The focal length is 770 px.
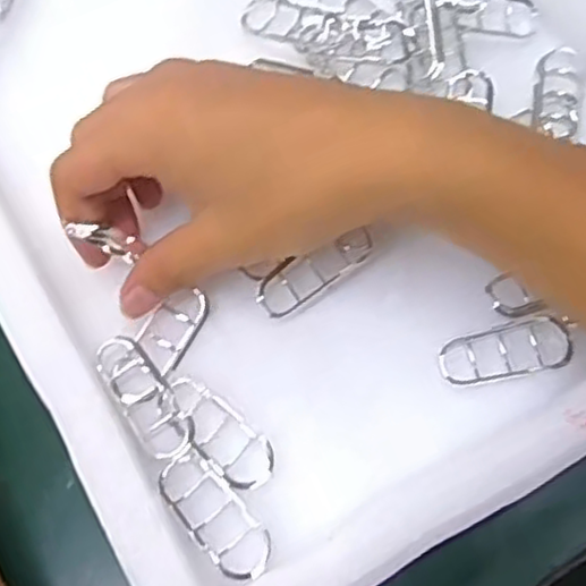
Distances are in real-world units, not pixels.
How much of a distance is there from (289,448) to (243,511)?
0.03 meters

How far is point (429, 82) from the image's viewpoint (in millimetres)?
329

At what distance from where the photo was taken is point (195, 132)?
0.26 m

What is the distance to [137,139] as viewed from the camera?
0.864 ft

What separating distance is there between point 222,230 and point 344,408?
86 mm

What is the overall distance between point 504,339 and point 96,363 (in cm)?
16.0

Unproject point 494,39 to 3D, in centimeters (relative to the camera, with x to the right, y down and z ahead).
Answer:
(8.9, -11.2, 33.3)

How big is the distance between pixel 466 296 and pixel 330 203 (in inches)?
3.15

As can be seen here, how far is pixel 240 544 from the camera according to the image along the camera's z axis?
0.929ft

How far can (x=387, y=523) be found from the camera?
265 millimetres

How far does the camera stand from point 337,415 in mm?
297

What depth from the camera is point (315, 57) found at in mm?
333

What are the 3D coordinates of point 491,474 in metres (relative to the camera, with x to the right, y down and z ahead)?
(0.070, 0.064, 0.268)

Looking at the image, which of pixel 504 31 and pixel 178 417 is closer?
pixel 178 417

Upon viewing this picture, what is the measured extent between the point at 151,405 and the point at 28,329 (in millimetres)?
54

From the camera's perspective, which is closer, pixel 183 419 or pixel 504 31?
pixel 183 419

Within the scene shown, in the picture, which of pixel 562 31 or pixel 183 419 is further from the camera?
pixel 562 31

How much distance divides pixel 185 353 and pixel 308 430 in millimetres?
58

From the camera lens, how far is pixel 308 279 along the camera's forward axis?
1.019ft

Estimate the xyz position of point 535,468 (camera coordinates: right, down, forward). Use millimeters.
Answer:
(85, 62, 267)

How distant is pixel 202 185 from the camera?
0.26m
